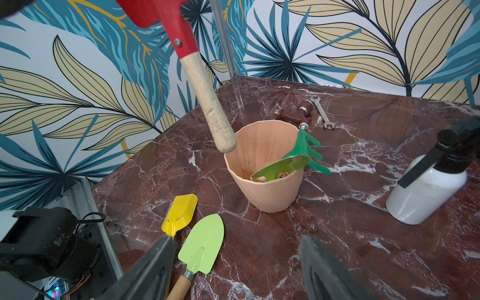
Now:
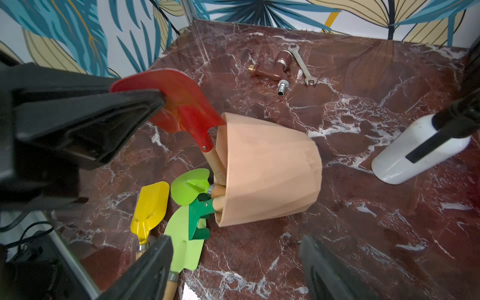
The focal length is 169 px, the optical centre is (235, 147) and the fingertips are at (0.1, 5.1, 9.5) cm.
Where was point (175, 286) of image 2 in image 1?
[189, 285]
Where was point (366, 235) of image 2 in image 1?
[378, 270]
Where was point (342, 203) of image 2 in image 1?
[354, 235]
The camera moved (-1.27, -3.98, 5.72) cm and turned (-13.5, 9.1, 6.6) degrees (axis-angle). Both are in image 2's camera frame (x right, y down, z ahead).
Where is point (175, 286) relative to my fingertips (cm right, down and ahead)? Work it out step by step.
In image 1: (189, 285)
Lens distortion: small
With the camera's turn undone = (189, 285) rotated by (13.5, -9.1, -6.6) degrees = (181, 238)
Parallax in y = 238 - 286 = -48 px
Pixels from centre = 238 - 147 = 91 px
Depth = (focal length * move down - pixels from centre * move ahead) / parallax = (169 * (-3.98) - 91 * 5.72) / (-48) = (-672.62 - 520.52) / (-48) = -1193.14 / (-48) = 24.9 cm
Right of the camera ≈ -8.9 cm
Down from the camera ≈ 19.2 cm
Offset = (right, down, depth) - fingertips = (-8.9, 19.2, 24.9) - (0.1, 5.1, 9.5) = (-9.0, 14.1, 15.4) cm
Between the fingers? no
